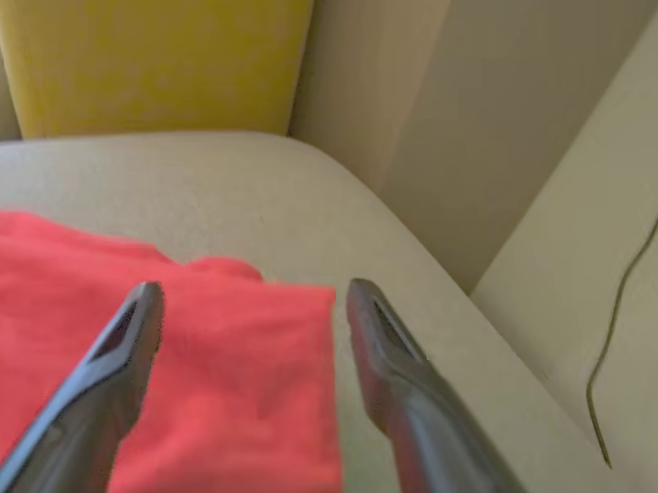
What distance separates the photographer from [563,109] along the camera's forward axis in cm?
45.3

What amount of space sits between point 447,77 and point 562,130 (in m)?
0.14

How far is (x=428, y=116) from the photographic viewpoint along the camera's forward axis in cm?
42.2

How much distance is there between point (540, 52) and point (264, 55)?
0.24 meters

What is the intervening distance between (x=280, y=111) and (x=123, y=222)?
0.27 meters

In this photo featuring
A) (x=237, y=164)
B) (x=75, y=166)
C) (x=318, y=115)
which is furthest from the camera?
(x=318, y=115)

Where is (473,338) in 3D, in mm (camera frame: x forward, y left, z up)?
(315, -90, -59)

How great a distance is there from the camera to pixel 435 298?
1.111 feet

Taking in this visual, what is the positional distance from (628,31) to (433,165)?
17.9 cm

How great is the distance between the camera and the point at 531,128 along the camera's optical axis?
0.46m

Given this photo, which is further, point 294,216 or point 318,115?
point 318,115

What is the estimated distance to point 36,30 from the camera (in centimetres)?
37.8

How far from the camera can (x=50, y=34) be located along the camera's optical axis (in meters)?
0.38

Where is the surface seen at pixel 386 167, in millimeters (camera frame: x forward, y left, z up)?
(452, -52, 74)

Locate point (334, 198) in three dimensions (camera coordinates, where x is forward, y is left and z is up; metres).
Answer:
(0.404, -0.004, 0.041)

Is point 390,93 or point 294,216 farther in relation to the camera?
point 390,93

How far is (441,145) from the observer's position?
44.5 centimetres

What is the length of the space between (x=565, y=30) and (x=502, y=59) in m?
0.05

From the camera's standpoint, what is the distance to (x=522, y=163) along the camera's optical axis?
0.49m

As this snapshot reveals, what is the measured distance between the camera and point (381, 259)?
0.35m

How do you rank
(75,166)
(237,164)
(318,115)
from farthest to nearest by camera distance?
(318,115)
(237,164)
(75,166)

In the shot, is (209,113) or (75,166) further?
(209,113)
